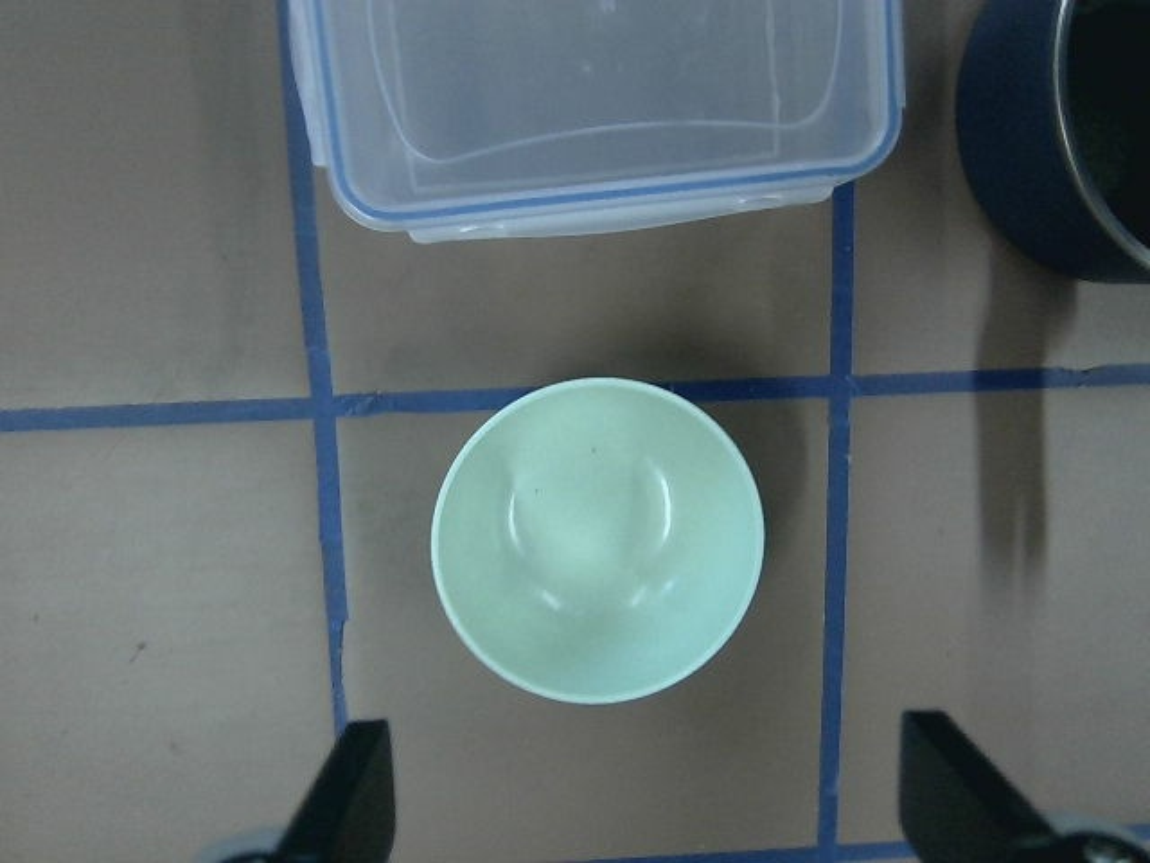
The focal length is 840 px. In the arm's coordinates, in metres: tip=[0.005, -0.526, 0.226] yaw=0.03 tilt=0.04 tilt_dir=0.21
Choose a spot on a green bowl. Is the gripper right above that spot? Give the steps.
Green bowl: pixel (597, 536)
Spot straight below the gripper: (585, 504)
Error right in the image ≈ 0.005 m
Error up in the image ≈ -0.015 m
Image right, in the arm's axes = (cos(yaw), sin(yaw)) = (cos(0.03), sin(0.03)) = (1.000, 0.030)
Image up, in the arm's axes = (-sin(yaw), cos(yaw)) = (-0.030, 1.000)
Move = error right × image right + error up × image up = 0.005 × (1.000, 0.030) + (-0.015) × (-0.030, 1.000) = (0.005, -0.015) m
Target = tip + move = (0.005, -0.526) + (0.005, -0.015) = (0.010, -0.541) m
Length of the move = √(0.005² + (-0.015)²) = 0.016 m
Lined up (within 0.02 m)? 0.016 < 0.02, so yes
